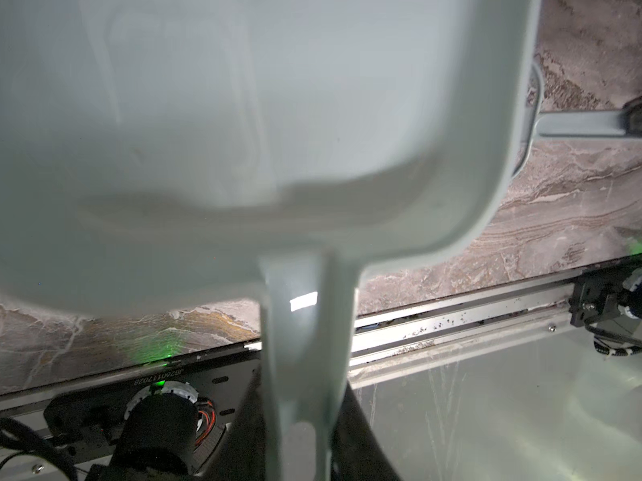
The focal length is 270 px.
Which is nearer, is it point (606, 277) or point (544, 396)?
point (606, 277)

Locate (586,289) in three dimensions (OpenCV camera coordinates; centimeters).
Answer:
(34.2, 5.8, 38.0)

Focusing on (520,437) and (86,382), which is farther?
(520,437)

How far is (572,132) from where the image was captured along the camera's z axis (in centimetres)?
20.0

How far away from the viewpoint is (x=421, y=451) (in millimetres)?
403

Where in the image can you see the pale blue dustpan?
(215,124)

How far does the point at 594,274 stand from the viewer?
38.1 cm

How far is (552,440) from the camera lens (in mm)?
482

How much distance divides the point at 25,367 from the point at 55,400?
39 millimetres

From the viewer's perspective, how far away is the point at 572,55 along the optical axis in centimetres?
27.8

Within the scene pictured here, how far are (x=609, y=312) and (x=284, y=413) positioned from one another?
20.13 inches

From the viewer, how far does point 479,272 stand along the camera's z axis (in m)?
0.34

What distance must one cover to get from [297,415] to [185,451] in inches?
9.06

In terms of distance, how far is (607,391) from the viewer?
482 millimetres

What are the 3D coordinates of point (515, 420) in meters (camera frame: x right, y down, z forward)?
(0.287, 0.249, 0.439)

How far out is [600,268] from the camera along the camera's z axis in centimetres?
38.9

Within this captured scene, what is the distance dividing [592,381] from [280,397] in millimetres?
606

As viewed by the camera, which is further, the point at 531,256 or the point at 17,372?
the point at 531,256
